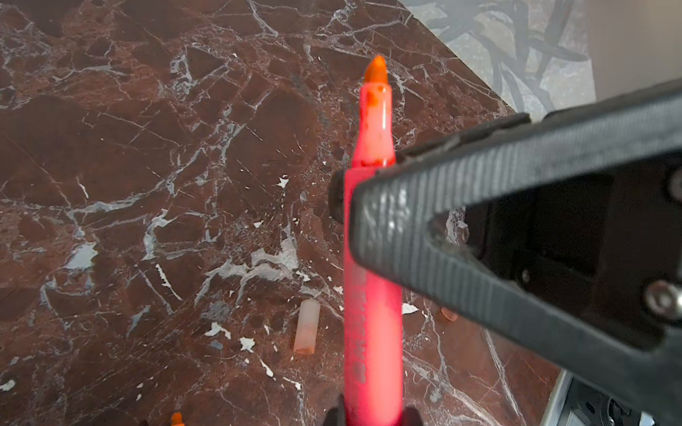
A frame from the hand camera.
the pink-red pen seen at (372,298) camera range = 81 mm
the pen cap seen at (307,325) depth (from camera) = 262 mm
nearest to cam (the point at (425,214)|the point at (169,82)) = The point at (425,214)
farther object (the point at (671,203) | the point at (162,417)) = The point at (162,417)
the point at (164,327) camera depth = 247 mm
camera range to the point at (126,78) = 347 mm
